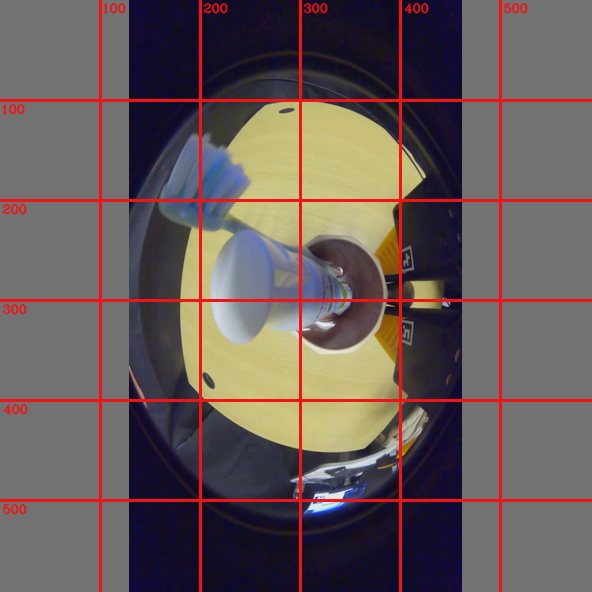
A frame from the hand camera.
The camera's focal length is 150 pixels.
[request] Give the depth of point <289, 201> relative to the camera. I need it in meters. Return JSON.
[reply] {"value_m": 0.213}
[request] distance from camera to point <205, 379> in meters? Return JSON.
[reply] {"value_m": 0.289}
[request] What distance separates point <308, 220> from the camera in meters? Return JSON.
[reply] {"value_m": 0.212}
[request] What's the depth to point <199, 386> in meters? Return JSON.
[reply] {"value_m": 0.303}
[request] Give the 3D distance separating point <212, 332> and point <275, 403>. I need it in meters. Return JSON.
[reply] {"value_m": 0.218}
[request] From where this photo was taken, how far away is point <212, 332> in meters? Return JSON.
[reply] {"value_m": 0.261}
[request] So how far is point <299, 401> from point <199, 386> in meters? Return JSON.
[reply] {"value_m": 0.377}
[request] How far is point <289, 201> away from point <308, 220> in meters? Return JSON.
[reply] {"value_m": 0.052}
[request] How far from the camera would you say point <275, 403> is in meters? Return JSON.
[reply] {"value_m": 0.252}
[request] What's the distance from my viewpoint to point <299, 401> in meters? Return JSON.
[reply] {"value_m": 0.242}
